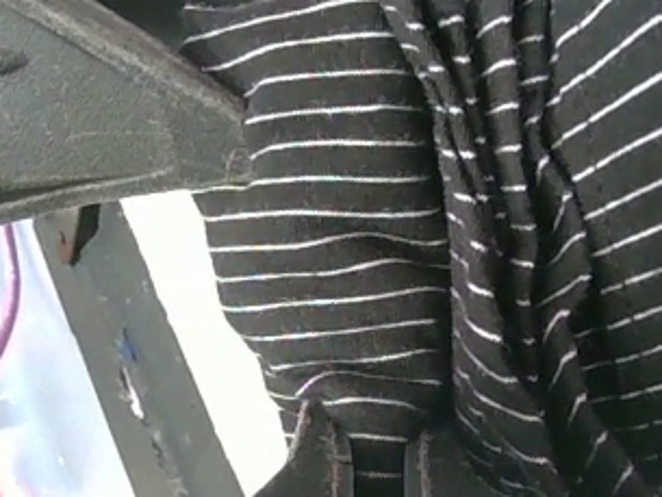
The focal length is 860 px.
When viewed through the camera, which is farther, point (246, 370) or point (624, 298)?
point (246, 370)

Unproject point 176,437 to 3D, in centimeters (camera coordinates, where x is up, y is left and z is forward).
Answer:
(-6.9, 5.6, 31.2)

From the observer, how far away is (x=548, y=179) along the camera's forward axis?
10.7 cm

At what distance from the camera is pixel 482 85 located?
0.360 feet

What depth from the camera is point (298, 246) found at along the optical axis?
0.409 ft

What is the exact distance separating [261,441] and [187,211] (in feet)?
0.233

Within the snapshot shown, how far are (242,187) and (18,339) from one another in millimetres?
451

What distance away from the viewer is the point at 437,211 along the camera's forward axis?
0.116 metres

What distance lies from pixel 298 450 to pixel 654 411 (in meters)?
0.047

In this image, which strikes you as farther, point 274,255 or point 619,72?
point 274,255

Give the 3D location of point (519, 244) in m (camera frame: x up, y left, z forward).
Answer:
(0.001, -0.024, 0.108)

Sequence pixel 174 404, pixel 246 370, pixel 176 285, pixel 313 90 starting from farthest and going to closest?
pixel 174 404 > pixel 176 285 > pixel 246 370 > pixel 313 90

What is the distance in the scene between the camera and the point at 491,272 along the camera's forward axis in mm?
108

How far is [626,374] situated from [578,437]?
0.010 metres

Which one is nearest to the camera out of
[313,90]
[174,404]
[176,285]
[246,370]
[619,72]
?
[619,72]

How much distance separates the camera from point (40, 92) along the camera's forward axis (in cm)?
12.6

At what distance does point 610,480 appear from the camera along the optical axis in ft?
0.348

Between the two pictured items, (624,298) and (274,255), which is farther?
(274,255)

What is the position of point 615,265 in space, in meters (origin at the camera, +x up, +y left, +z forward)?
(-0.002, -0.035, 0.104)

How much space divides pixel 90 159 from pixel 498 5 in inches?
2.51

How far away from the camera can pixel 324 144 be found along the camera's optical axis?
0.120 m

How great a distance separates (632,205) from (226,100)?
5.8cm

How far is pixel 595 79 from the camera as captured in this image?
0.328 feet
